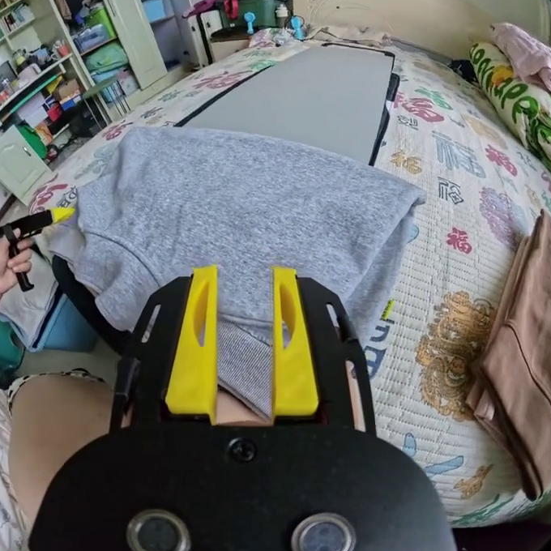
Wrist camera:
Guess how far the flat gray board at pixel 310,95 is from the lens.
69.0 cm.

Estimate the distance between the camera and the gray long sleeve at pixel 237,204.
39.9 cm.

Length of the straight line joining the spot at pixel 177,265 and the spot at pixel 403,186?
47.2 cm.

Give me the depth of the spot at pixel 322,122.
58.6 cm.

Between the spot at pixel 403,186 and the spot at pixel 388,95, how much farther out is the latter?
28.4 cm.

